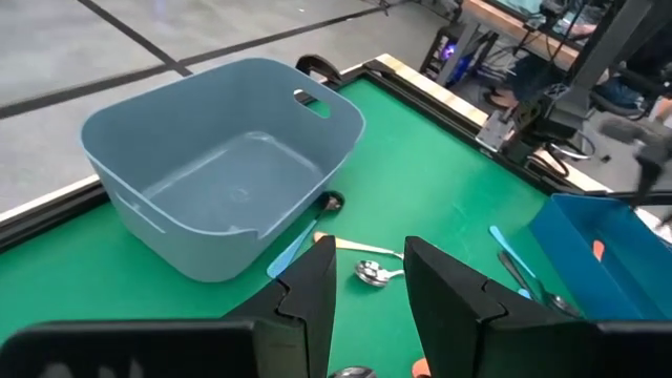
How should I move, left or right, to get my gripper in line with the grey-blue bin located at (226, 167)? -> Left
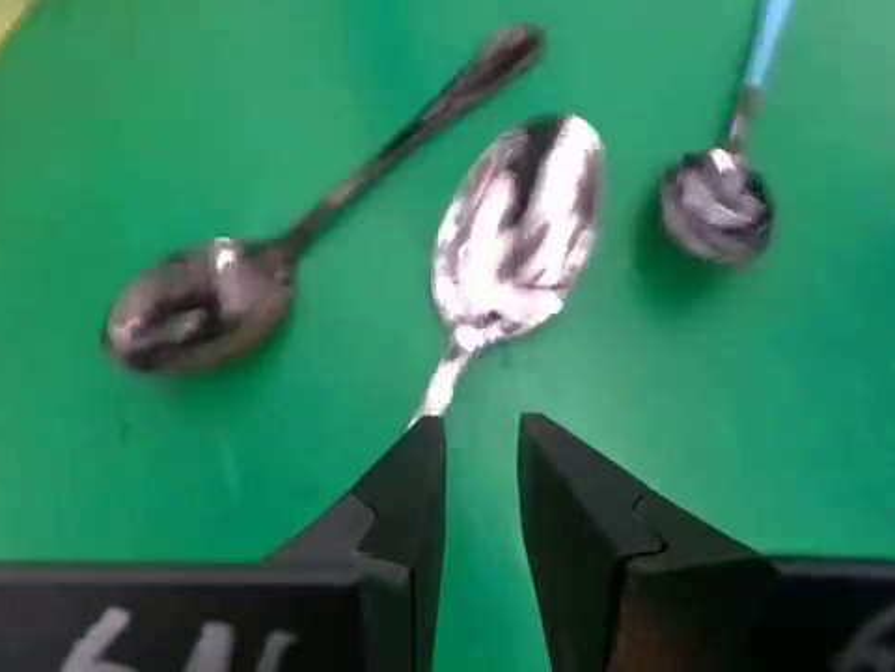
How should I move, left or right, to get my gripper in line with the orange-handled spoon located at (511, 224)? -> Right
